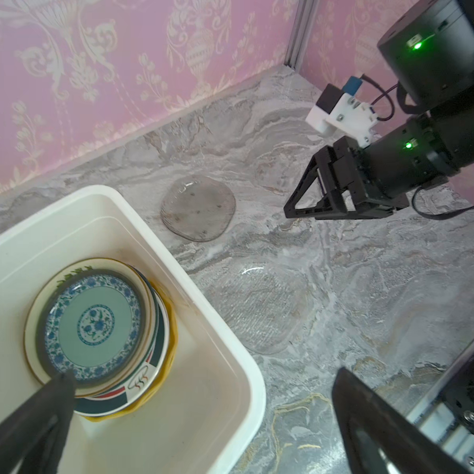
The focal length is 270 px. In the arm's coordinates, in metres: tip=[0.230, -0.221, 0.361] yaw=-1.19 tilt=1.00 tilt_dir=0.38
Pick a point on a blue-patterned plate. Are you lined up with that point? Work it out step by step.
Blue-patterned plate: at (94, 324)
Going straight down, the gripper lands at: (198, 397)
Offset right in the image ≈ -0.155 m
Offset up in the image ≈ 0.088 m
Image right, in the arm's axes = (cos(yaw), sin(yaw)) = (cos(-1.19), sin(-1.19)) = (0.372, -0.928)
Image up, in the arm's axes = (-sin(yaw), cos(yaw)) = (0.928, 0.372)
Move = offset right · image right + offset up · image up = -0.155 · (0.372, -0.928) + 0.088 · (0.928, 0.372) = (0.024, 0.177) m
Goal = tip + move = (0.230, -0.221) + (0.024, 0.177) = (0.254, -0.044) m
Length of the move = √(0.024² + 0.177²) = 0.179 m
Lined up (within 0.02 m)? 0.179 ≥ 0.02, so no
